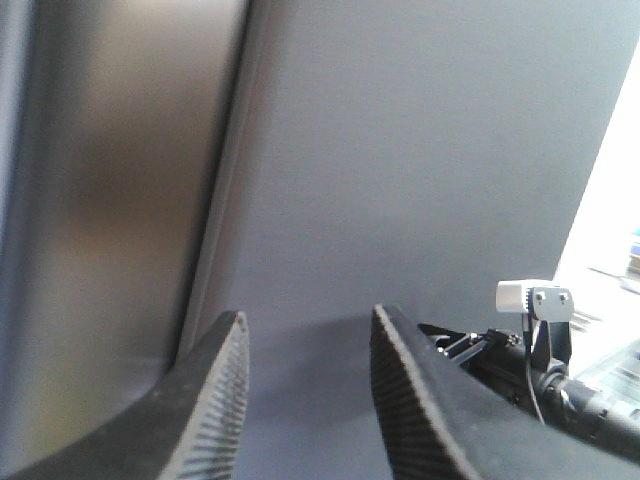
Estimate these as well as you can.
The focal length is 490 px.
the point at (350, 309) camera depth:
424 mm
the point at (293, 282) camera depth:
380 mm
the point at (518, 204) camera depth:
559 mm
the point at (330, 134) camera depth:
355 mm
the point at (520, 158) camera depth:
534 mm
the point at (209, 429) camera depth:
82 mm
